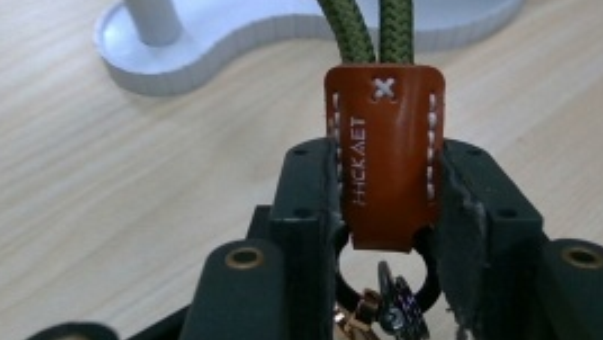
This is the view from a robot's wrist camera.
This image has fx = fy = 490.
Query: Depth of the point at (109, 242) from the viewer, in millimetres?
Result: 193 millimetres
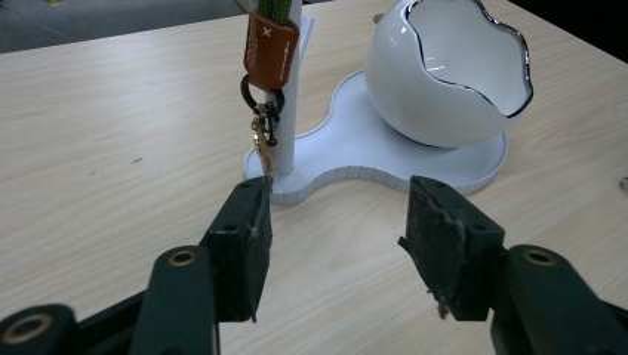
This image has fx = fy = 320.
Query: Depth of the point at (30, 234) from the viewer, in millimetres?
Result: 208 millimetres
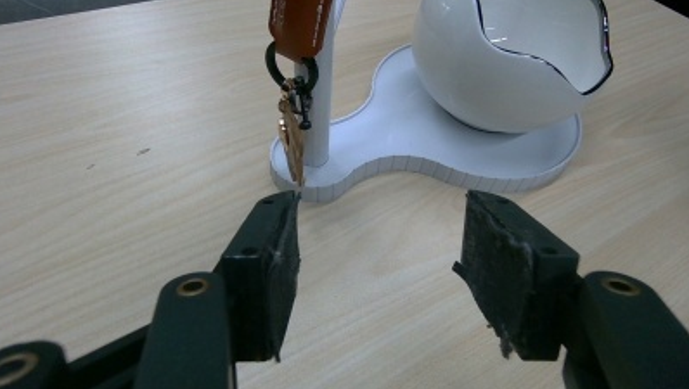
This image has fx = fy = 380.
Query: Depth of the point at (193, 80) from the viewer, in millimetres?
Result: 304 millimetres
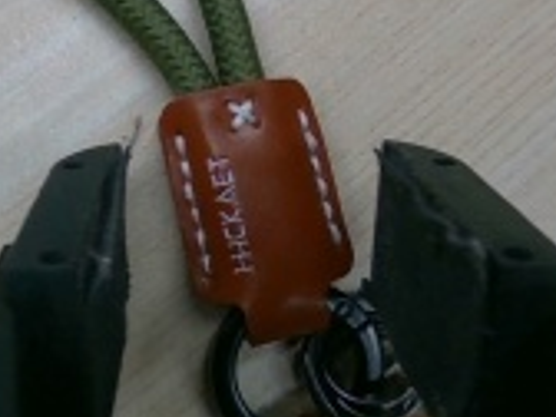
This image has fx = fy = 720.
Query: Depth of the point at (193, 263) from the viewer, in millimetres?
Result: 110 millimetres
